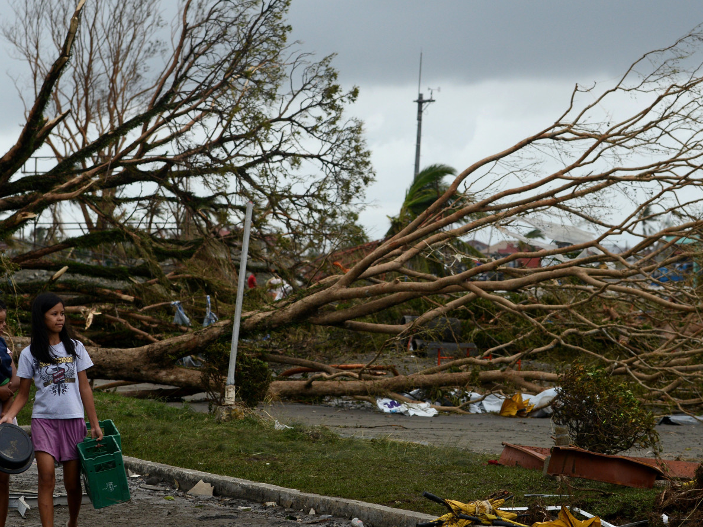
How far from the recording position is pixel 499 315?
545 inches

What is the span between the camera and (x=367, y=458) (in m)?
8.25

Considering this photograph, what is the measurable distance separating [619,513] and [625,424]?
201 centimetres

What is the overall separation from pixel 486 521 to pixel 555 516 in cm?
54

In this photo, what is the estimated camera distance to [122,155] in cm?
1541

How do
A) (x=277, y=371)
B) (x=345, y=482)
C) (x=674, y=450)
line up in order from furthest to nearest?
1. (x=277, y=371)
2. (x=674, y=450)
3. (x=345, y=482)

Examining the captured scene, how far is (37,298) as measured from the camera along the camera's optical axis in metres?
4.85

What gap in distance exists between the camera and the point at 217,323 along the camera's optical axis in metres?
13.0

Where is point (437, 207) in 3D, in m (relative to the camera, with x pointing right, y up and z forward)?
(1.25, 0.80, 12.99)

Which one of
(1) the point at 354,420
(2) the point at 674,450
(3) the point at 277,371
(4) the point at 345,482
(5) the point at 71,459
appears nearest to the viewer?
(5) the point at 71,459

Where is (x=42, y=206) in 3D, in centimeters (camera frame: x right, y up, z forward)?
(-492, 92, 1467)

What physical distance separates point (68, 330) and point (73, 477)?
30.8 inches

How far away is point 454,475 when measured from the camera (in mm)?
7234

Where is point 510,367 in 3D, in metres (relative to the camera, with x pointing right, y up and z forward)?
(2.41, -1.56, 13.50)

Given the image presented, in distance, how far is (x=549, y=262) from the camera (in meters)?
13.3

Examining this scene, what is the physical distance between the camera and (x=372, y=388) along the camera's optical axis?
1346 cm

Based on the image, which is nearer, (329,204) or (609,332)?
(609,332)

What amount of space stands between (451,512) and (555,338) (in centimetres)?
764

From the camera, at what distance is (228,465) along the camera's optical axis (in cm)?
802

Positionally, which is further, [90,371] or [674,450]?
[90,371]

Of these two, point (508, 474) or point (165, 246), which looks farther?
point (165, 246)

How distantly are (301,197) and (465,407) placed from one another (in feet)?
16.1

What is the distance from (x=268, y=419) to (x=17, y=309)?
496cm
